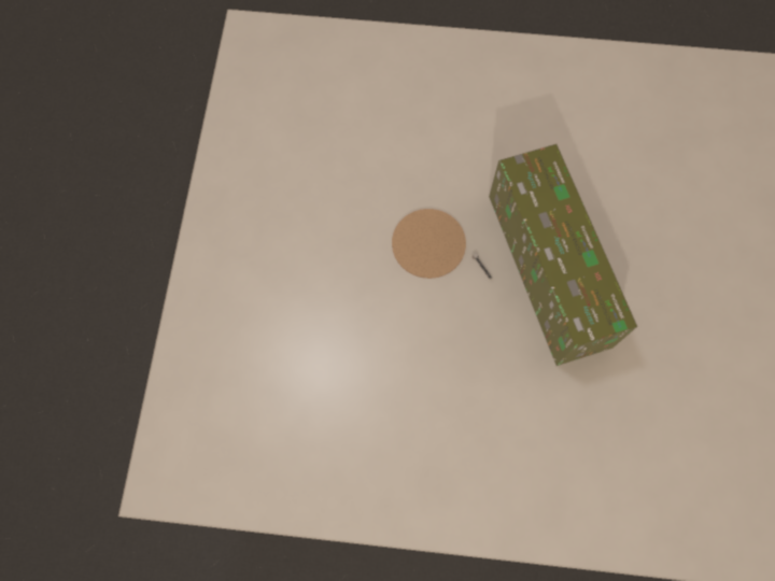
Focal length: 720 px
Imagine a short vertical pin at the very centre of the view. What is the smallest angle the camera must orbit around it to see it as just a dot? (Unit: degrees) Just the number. 19
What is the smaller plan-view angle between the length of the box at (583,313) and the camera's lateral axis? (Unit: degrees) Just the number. 73
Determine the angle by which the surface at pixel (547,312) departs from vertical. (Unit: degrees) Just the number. 0
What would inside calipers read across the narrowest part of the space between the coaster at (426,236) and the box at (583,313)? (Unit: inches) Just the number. 2.0
